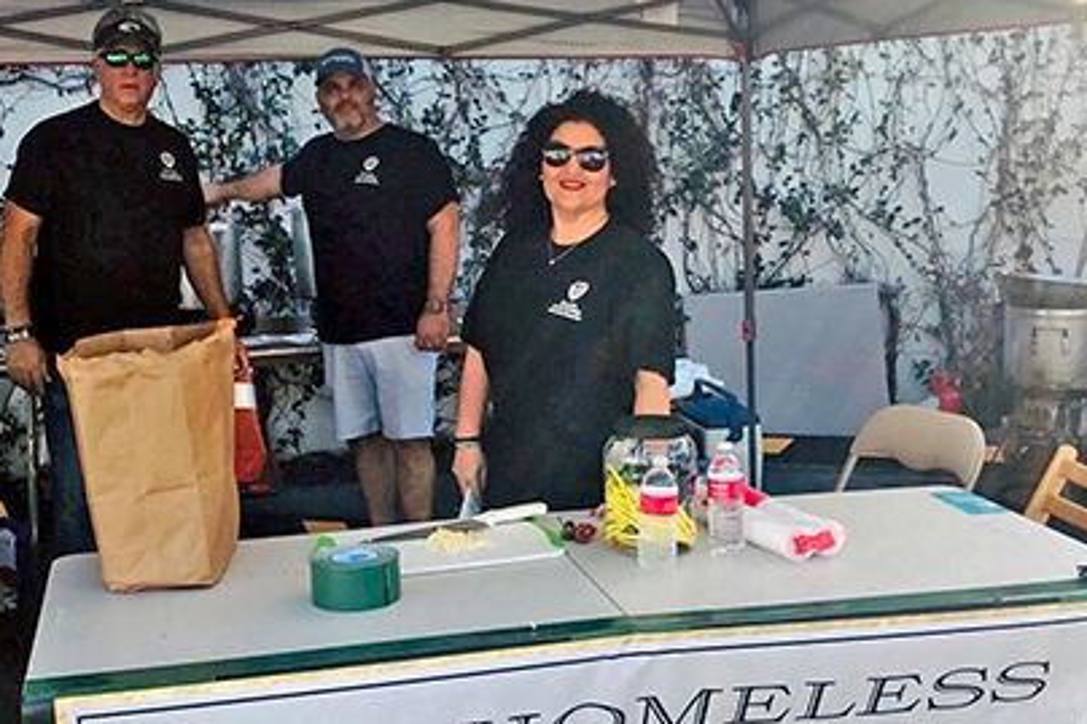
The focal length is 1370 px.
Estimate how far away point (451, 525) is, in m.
2.39
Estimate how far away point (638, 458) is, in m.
2.29
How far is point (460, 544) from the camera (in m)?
2.27
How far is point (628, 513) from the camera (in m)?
2.30
